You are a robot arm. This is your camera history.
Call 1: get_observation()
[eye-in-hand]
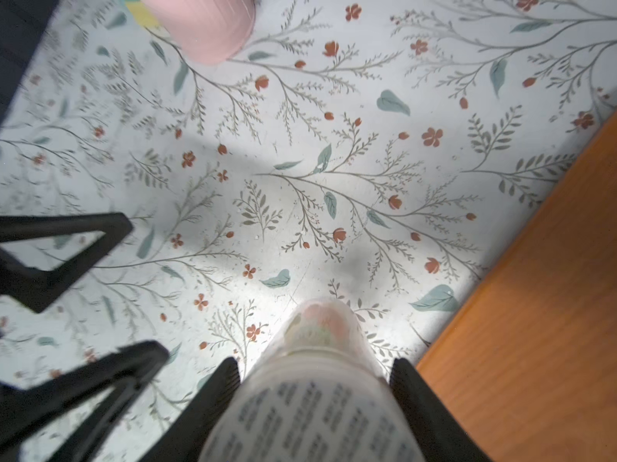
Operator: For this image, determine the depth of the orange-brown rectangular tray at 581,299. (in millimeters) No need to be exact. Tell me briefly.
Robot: Looks like 171 mm.
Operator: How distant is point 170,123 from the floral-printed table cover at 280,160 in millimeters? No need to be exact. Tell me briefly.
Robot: Estimated: 135 mm.
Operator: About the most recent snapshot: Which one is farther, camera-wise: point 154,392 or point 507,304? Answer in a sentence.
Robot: It would be point 154,392.
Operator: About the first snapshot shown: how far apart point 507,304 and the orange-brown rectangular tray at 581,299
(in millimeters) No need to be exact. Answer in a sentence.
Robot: That's roughly 46 mm.
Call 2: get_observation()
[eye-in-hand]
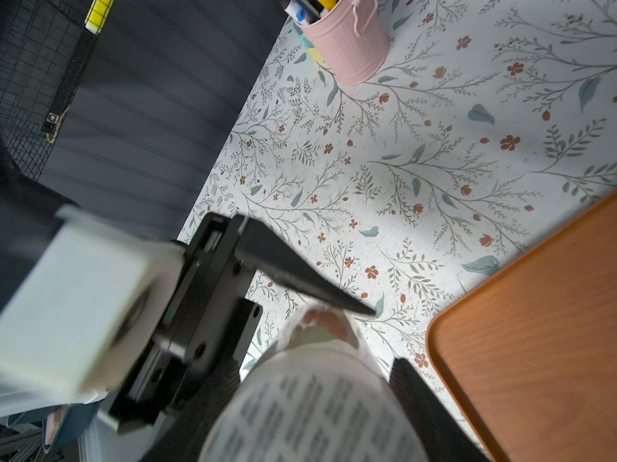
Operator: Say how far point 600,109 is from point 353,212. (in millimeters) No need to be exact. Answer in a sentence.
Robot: It comes to 260 mm.
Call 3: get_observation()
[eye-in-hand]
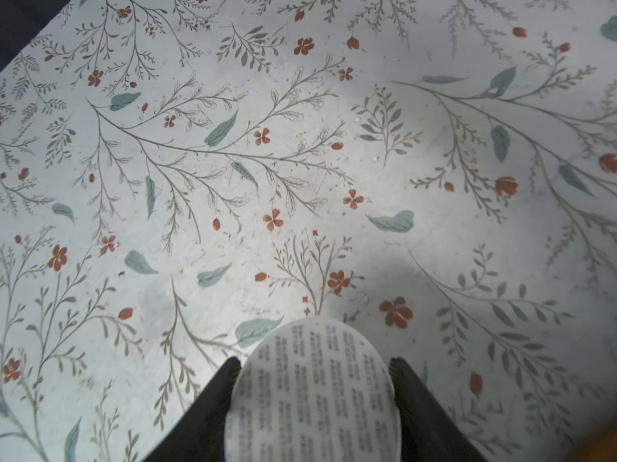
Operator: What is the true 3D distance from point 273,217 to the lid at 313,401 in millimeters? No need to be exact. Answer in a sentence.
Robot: I'd say 118 mm.
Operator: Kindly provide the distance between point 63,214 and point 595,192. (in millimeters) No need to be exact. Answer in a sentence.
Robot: They're about 370 mm apart.
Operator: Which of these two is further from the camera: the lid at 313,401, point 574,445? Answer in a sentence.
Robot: Point 574,445 is further.
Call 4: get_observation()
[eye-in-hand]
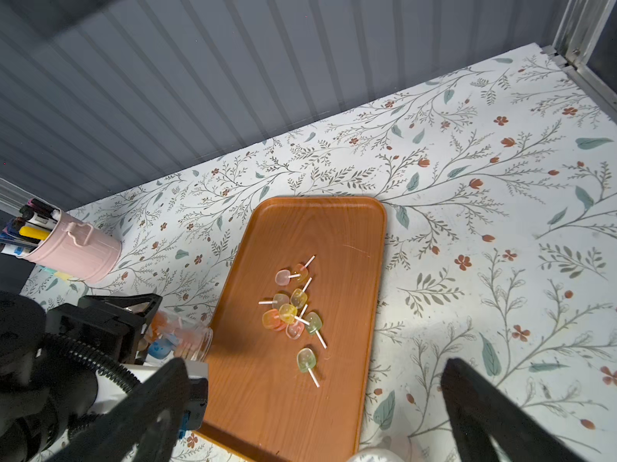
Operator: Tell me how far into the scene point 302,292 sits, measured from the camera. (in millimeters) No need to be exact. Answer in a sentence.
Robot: That's 340 mm.
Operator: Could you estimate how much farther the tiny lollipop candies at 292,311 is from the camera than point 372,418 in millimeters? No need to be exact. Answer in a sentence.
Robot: The gap is 77 mm.
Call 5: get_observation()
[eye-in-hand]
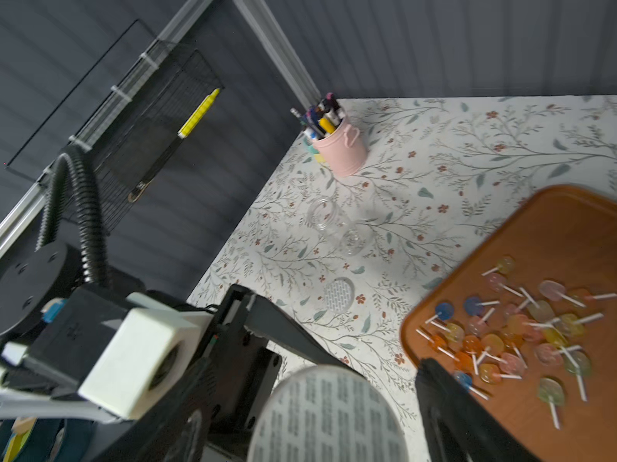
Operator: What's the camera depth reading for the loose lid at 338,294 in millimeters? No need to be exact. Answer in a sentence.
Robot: The camera is 464 mm from the loose lid at 338,294.
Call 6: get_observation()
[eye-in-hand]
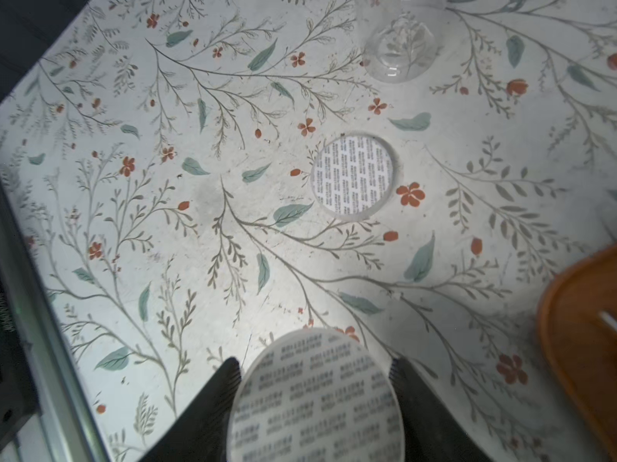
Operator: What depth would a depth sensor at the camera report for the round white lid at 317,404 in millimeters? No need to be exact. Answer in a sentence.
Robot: The round white lid at 317,404 sits about 79 mm away.
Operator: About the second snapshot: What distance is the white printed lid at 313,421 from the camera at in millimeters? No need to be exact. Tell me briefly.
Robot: Around 60 mm.
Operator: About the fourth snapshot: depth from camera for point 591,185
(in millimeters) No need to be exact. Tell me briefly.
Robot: About 272 mm from the camera.
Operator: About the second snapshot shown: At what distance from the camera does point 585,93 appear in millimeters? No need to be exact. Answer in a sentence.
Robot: It's roughly 232 mm from the lens.
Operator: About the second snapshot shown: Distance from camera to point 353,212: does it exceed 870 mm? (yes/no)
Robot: no
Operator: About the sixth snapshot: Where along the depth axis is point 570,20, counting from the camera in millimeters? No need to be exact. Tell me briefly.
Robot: Roughly 159 mm.
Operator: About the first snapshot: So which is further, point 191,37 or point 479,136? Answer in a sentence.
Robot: Point 191,37 is further.
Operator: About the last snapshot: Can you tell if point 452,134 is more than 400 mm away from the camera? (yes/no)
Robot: no
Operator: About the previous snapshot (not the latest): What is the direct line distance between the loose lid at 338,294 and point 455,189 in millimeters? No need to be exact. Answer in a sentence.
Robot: That's roughly 264 mm.
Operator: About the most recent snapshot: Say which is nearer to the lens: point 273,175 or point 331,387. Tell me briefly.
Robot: Closer: point 331,387
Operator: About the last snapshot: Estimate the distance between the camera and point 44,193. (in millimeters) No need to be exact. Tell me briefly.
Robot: 282 mm, roughly.
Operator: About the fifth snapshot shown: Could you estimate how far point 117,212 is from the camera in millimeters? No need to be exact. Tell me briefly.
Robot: Roughly 532 mm.
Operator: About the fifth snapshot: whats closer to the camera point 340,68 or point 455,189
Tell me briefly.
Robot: Going with point 455,189.
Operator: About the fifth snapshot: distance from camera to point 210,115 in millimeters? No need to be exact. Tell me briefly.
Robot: Roughly 687 mm from the viewpoint.
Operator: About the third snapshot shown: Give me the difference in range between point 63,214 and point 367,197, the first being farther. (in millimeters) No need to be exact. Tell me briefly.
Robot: by 60 mm
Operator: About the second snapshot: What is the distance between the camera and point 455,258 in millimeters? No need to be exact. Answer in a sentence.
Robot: It's about 276 mm away.
